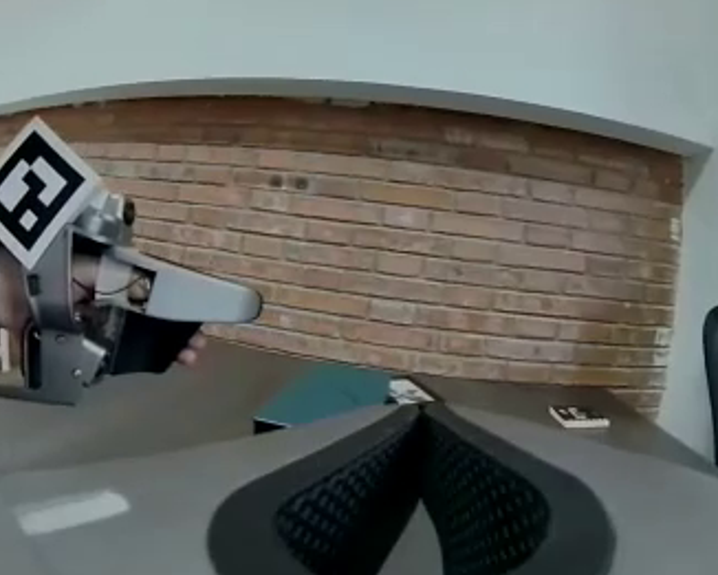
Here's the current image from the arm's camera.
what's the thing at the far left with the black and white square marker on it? a hand-held gripper
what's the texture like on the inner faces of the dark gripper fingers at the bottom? they have a bumpy, grid-like texture.
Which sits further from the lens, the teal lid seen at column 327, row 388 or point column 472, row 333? point column 472, row 333
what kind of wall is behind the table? it's a brick wall with white plaster above it.
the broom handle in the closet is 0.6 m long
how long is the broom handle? 0.6 m
